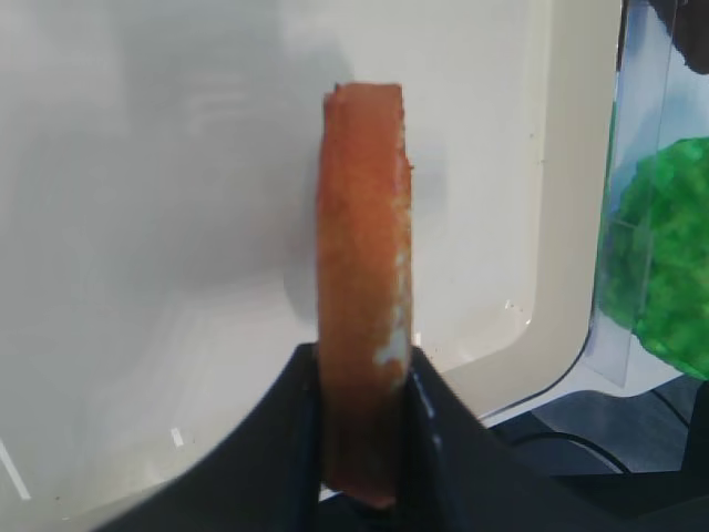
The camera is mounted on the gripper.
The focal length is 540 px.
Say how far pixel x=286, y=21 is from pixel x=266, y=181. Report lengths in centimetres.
4.8
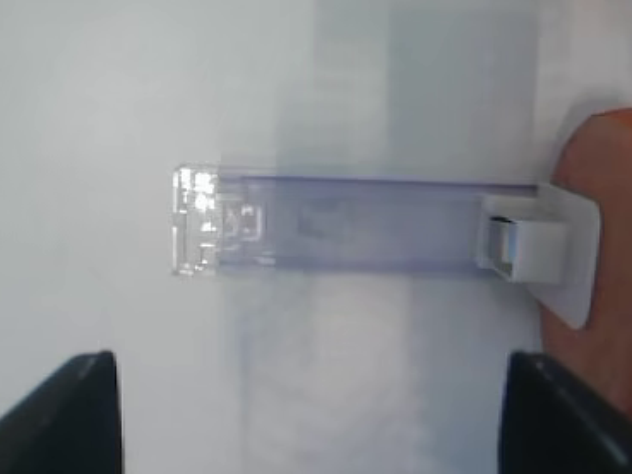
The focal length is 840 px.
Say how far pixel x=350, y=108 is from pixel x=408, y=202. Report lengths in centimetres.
4.0
